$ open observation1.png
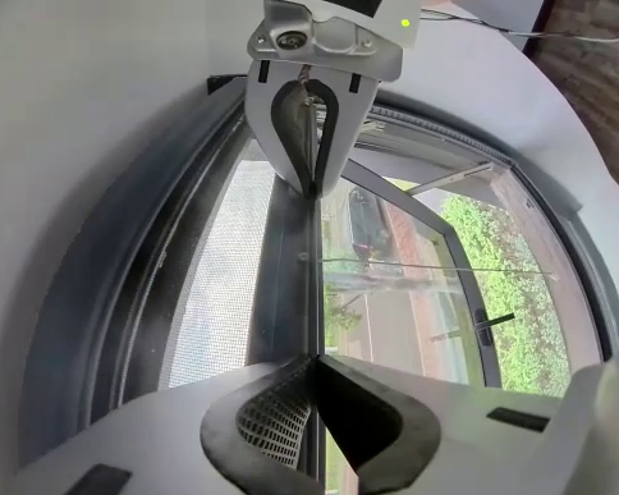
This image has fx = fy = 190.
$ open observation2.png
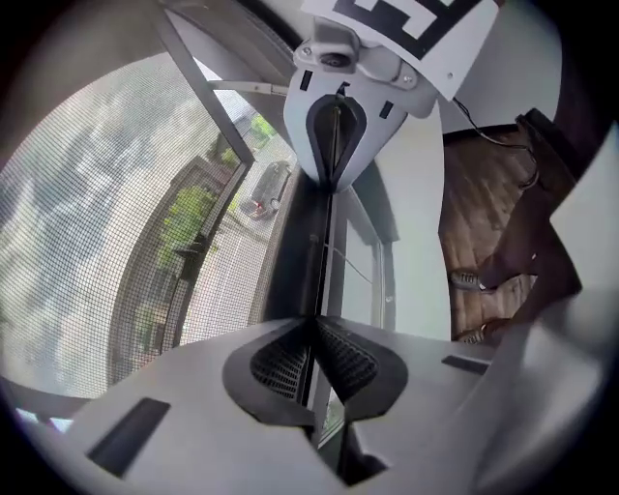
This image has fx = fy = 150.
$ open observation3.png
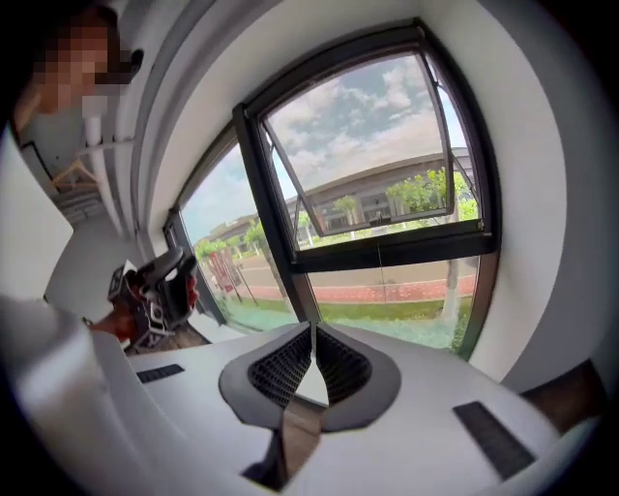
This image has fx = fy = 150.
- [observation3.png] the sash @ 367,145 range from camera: 48.1 centimetres
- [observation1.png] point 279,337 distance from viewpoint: 10.7 centimetres
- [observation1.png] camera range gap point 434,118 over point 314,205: 23.6 centimetres
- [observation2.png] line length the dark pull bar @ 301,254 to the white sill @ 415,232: 92.4 centimetres
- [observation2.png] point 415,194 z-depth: 53.9 centimetres
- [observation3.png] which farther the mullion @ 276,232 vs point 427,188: the mullion @ 276,232
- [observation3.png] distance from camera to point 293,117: 50.7 centimetres
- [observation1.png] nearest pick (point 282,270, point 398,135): point 282,270
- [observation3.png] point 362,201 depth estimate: 58.3 centimetres
